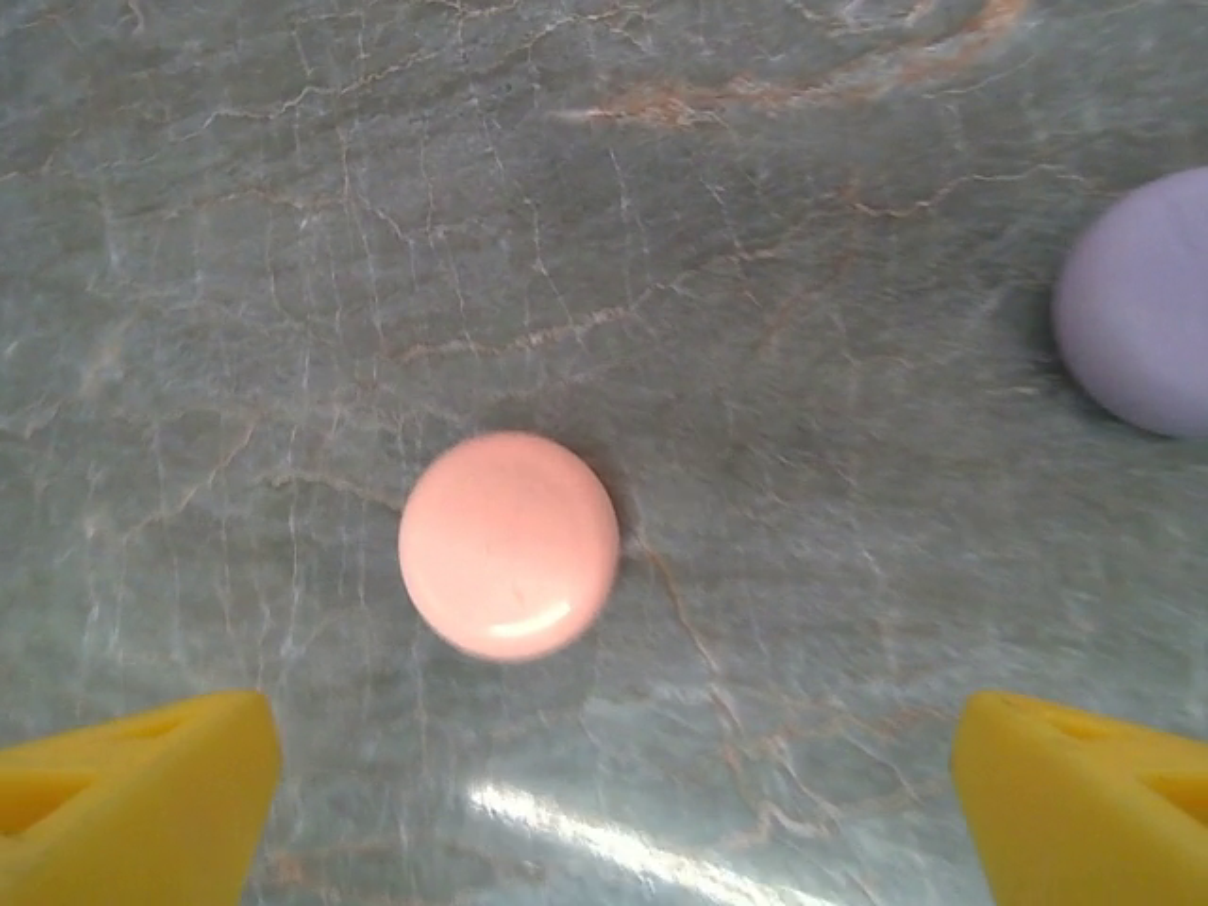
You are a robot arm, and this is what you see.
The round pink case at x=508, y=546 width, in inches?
1.9 inches
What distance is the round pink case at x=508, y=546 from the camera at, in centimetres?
15.5 centimetres
